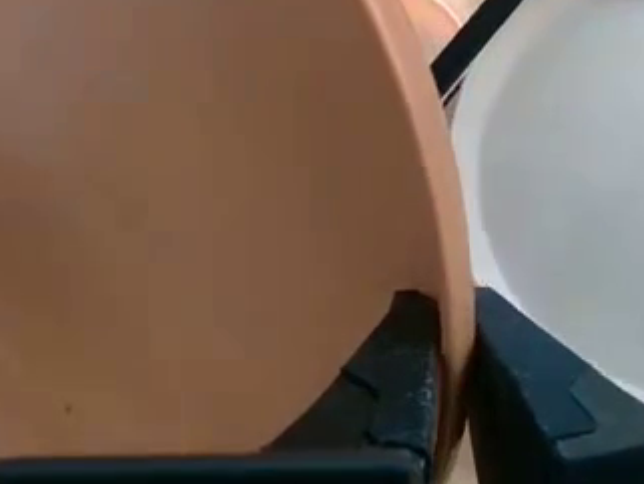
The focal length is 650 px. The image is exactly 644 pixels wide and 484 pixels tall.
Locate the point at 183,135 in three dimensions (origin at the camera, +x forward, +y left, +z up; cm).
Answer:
(13.2, 2.7, 2.1)

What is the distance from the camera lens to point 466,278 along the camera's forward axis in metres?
0.089

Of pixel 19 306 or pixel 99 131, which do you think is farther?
pixel 19 306

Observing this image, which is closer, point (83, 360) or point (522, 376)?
point (522, 376)

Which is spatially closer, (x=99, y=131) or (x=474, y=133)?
(x=99, y=131)

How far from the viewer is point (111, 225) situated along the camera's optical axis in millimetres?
156

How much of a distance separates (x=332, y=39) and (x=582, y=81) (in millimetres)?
188

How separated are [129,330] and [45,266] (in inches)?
1.25

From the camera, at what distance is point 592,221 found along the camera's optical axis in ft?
0.793

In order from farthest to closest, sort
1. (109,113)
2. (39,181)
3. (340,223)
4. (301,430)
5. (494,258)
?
(494,258)
(39,181)
(109,113)
(340,223)
(301,430)

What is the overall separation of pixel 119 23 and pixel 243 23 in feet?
0.118

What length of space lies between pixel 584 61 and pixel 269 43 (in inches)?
7.37

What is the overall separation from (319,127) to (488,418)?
2.04 inches

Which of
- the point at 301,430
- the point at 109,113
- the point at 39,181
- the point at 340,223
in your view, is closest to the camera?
the point at 301,430

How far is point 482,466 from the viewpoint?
85mm

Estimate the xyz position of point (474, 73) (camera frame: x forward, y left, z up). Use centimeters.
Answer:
(25.1, -6.1, 6.7)

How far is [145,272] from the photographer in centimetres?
15.5

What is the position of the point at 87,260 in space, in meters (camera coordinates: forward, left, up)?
(0.166, 0.057, -0.004)

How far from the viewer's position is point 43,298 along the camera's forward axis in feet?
0.590

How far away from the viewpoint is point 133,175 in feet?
0.478

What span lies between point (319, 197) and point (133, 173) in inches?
2.07

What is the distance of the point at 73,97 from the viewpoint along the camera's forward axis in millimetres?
148

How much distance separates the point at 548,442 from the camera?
0.061 metres
